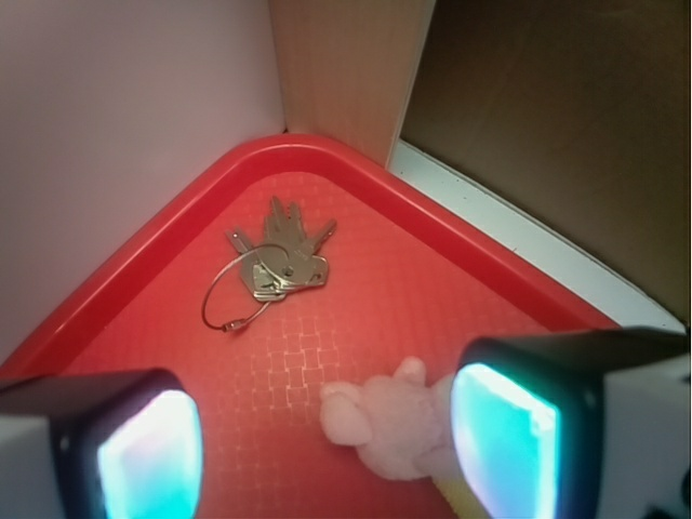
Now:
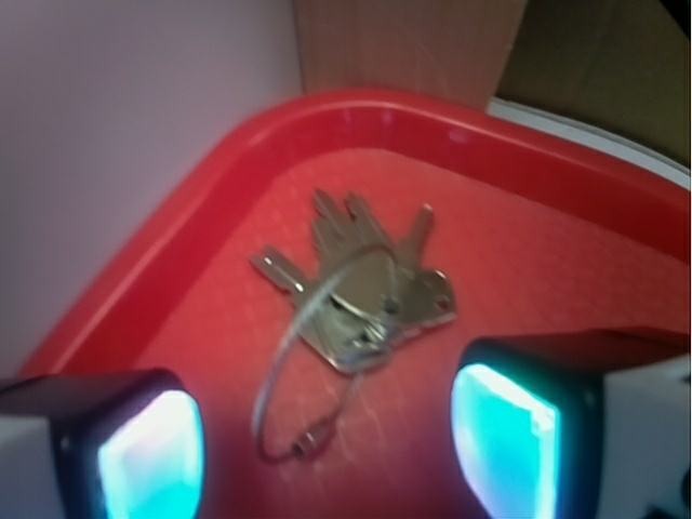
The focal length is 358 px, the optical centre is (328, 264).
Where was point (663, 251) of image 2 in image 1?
[470, 274]
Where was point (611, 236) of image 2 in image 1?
[439, 258]
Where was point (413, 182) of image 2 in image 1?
[333, 201]
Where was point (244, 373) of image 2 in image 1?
[210, 292]
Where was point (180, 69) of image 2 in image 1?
[200, 121]
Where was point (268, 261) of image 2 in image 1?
[235, 235]
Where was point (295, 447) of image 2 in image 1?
[223, 327]
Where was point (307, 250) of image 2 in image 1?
[259, 232]
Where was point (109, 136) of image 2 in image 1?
[158, 158]
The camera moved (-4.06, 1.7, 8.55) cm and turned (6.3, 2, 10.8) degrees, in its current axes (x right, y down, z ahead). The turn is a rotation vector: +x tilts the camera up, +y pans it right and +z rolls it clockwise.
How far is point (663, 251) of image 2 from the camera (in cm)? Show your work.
Same point in image 1: (470, 274)
Lens distortion: too large to triangulate
Depth by eye ≈ 11.0 cm
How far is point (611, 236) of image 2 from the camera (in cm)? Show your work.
Same point in image 1: (439, 258)
Lens distortion: too large to triangulate
Depth by eye ≈ 11.5 cm
